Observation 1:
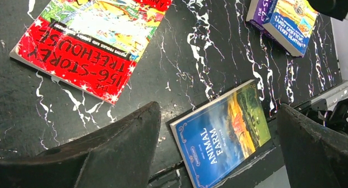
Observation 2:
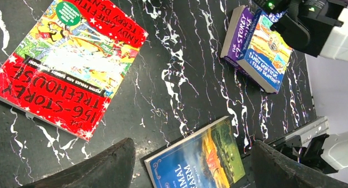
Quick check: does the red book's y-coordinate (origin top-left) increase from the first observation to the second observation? yes
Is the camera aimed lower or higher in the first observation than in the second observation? lower
